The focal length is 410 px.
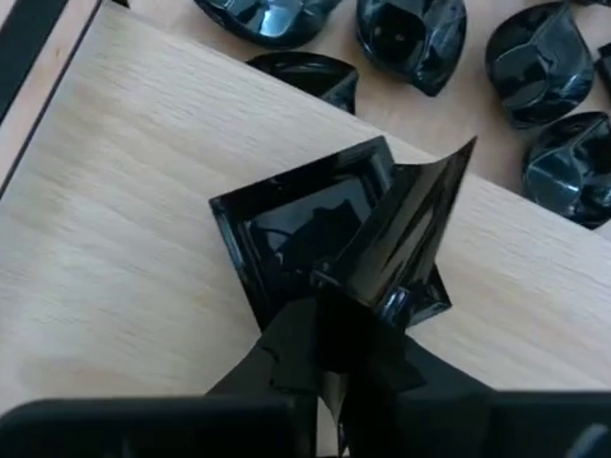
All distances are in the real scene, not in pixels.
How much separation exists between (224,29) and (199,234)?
0.703ft

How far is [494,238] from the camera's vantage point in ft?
0.536

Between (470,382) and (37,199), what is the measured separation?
135 millimetres

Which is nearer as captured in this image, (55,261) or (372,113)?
(55,261)

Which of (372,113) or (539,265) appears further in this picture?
(372,113)

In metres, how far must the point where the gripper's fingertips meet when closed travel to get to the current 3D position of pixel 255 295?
0.035

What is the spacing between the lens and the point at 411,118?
319 mm

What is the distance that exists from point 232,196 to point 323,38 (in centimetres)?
21.5

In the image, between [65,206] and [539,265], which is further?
[539,265]

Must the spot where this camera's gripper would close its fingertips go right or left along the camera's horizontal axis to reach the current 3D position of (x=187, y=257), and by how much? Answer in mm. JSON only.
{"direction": "left", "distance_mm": 43}

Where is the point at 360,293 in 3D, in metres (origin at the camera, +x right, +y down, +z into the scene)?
(0.011, 0.013, 0.088)

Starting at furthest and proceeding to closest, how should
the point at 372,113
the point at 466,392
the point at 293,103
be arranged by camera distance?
the point at 372,113
the point at 293,103
the point at 466,392

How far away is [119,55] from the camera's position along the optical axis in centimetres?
13.8

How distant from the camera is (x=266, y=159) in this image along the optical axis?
0.480ft

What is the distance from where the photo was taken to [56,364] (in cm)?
12.7

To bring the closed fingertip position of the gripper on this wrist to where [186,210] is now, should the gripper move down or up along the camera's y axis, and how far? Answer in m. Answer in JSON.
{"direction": "up", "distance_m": 0.026}

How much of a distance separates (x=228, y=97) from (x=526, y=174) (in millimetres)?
262

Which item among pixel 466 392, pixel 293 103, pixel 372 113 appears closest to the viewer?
pixel 466 392

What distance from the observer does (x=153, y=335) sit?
134mm

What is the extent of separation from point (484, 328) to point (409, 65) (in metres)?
0.204

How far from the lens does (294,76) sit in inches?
10.77

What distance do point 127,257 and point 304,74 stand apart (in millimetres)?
190

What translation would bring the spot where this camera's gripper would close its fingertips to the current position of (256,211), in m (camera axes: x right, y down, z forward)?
(-0.020, -0.026, 0.030)

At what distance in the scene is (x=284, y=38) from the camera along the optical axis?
0.286 meters

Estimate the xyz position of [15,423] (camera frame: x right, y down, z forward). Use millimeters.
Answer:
(-25, 17, 34)

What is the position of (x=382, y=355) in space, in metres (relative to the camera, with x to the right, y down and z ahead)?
(0.013, 0.021, 0.070)

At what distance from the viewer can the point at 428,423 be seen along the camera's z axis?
0.048 meters
